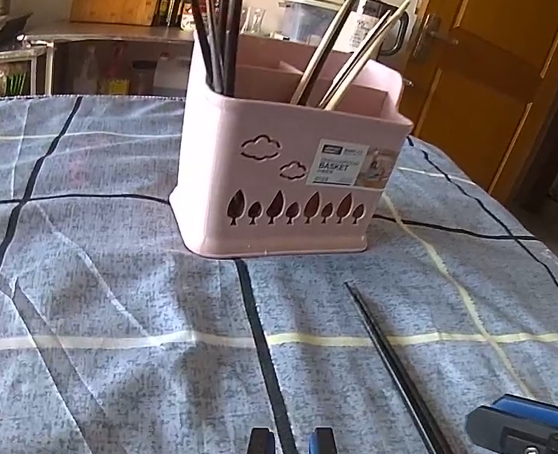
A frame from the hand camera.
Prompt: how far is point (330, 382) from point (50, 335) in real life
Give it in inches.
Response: 5.9 in

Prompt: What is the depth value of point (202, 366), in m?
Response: 0.203 m

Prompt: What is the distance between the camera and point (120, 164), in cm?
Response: 37.0 cm

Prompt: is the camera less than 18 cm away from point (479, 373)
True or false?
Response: False

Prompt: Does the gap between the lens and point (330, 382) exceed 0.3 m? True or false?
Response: False

